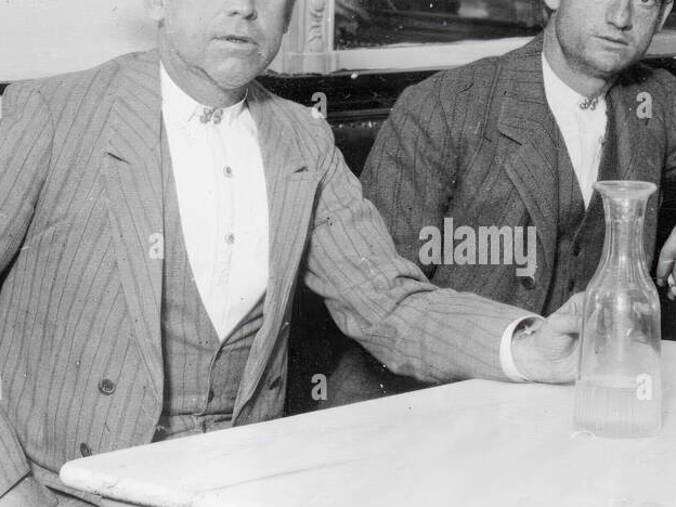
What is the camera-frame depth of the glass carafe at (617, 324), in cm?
224.2
